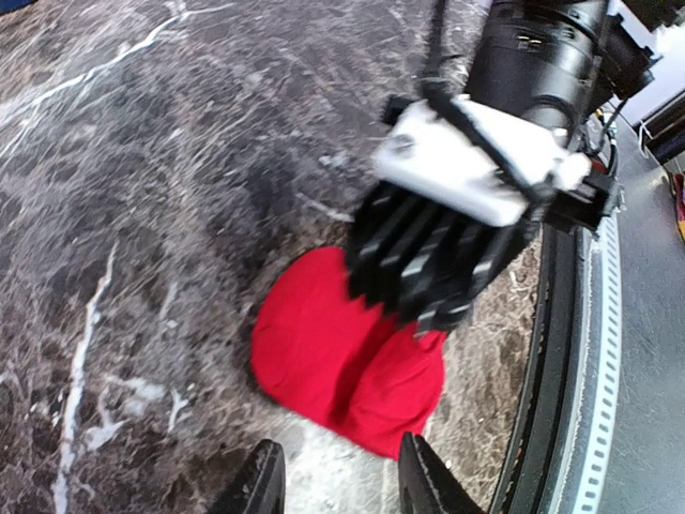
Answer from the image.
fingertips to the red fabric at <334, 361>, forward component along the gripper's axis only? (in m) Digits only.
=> 0.066
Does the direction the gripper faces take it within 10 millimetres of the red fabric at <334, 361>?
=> No.
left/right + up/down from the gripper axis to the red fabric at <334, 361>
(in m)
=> left by 0.002, down by 0.023
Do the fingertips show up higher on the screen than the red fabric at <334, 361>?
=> No.
